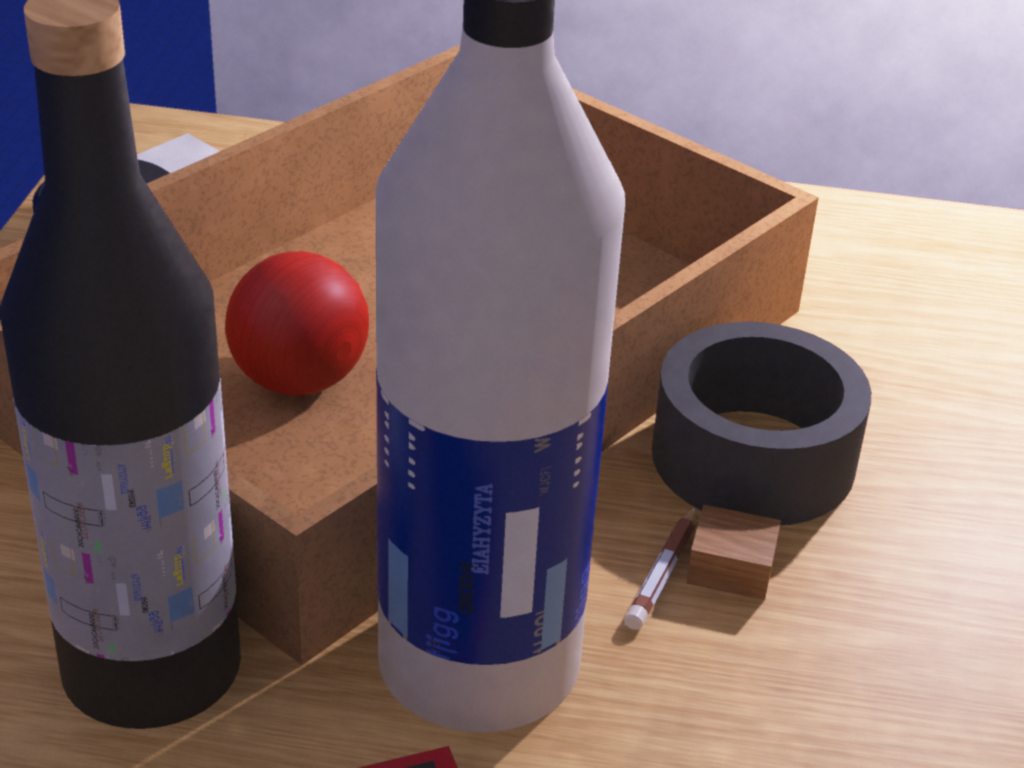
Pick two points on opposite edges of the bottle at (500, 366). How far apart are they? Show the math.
Physical size: about 8.5 cm
Endpoints: (376, 366), (608, 366)
Size in pixels = 608 - 376 = 232 px
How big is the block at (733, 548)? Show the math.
Physical size: about 3.8 cm
Endpoints: (724, 591), (741, 512)
Size in pixels = sqrt((741 - 724)^2 + (591 - 512)^2) = 81 px
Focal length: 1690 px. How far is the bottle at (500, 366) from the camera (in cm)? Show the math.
Distance from the camera = focal length * physical size / size in pixels = 1690 * 8.5 / 232 = 61.9 cm
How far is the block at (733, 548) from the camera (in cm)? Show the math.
Distance from the camera = focal length * physical size / size in pixels = 1690 * 3.8 / 81 = 79.3 cm
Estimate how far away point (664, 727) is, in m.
0.708
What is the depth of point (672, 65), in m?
1.325
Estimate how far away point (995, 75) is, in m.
1.286
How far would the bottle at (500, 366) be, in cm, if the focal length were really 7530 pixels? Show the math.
Distance from the camera = focal length * physical size / size in pixels = 7530 * 8.5 / 232 = 275.9 cm
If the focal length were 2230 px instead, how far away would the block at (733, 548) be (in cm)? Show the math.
Distance from the camera = focal length * physical size / size in pixels = 2230 * 3.8 / 81 = 104.6 cm
